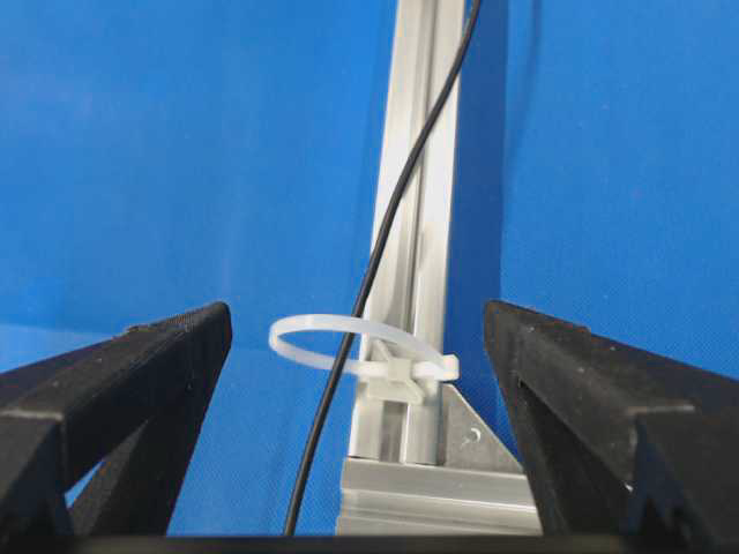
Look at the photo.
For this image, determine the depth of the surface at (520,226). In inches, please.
12.5 in.
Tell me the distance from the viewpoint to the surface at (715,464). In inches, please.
2.9 in.
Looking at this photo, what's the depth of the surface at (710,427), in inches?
3.2 in.
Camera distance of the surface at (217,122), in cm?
34.2 cm.
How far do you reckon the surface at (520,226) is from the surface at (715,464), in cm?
24.8 cm.
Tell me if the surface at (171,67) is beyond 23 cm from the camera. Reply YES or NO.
YES.
